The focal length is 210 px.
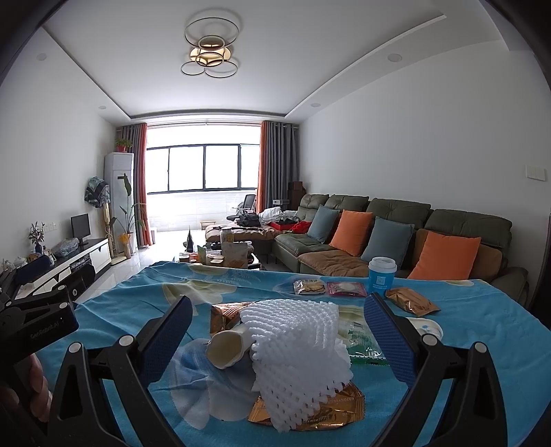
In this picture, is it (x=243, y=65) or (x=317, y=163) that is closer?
(x=243, y=65)

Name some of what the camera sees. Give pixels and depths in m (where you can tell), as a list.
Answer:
- cluttered coffee table [224,256]: 1.233 m
- blue flowered cloth [482,327]
- clear plastic bag [363,342]
- upright blue cup [381,277]: 0.368 m
- green sofa [399,209]: 1.558 m
- tipped paper cup [226,349]: 0.185 m

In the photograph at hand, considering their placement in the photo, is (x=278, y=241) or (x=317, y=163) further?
(x=317, y=163)

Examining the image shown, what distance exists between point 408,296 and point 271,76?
2.773m

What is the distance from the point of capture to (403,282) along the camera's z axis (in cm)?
42.2

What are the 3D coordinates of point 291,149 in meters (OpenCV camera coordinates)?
(0.261, -1.722, 3.868)

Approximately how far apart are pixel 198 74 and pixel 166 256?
8.591ft

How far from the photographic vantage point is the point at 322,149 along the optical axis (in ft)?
10.272

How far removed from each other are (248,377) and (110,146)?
4.195m

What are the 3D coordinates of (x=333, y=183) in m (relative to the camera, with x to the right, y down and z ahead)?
(0.799, -0.789, 2.912)

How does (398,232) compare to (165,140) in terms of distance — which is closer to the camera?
(398,232)

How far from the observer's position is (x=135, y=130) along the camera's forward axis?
2854 mm

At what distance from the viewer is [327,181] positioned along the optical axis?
306.2 cm

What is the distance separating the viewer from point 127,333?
232 mm

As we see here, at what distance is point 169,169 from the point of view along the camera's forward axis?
14.457ft

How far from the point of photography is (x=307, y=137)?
3566mm

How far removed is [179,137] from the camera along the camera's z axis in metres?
3.949

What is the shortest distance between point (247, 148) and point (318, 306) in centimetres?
537.4
